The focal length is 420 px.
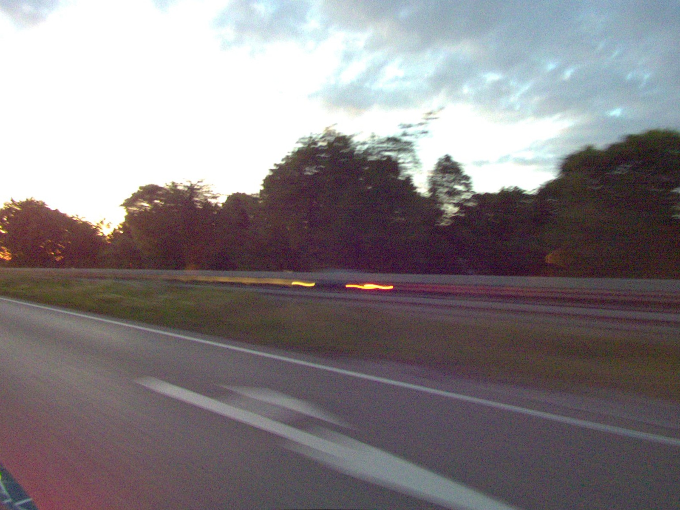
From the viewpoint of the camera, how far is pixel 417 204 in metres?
24.0

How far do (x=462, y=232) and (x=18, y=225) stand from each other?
64.8m

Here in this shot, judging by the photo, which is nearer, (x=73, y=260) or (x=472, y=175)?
(x=472, y=175)

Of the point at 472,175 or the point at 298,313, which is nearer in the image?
the point at 298,313

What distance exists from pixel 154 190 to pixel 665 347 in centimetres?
4089

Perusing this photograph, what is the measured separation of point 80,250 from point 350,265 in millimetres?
43559

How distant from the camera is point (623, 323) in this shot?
6812 mm

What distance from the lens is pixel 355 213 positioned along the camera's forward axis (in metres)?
24.5

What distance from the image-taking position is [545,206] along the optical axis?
108 feet

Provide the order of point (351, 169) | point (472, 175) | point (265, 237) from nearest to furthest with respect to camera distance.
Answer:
point (351, 169), point (265, 237), point (472, 175)

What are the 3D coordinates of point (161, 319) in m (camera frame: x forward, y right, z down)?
(10.21, -4.36, 1.53)

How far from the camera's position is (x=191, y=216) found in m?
36.1

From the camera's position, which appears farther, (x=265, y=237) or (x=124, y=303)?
(x=265, y=237)

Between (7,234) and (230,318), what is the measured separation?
7174cm

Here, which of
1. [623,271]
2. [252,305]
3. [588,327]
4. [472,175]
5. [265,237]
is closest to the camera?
[588,327]

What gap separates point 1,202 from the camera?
69047 mm

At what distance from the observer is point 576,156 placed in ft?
108

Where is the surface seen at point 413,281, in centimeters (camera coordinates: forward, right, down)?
(945, 163, 57)

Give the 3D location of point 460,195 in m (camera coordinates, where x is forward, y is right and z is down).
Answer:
(32.61, 9.20, -4.39)

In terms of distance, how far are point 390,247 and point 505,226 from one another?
42.9 feet

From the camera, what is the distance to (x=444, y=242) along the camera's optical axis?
30.7 metres

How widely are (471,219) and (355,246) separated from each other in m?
9.99

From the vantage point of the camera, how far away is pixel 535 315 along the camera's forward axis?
7.59 meters
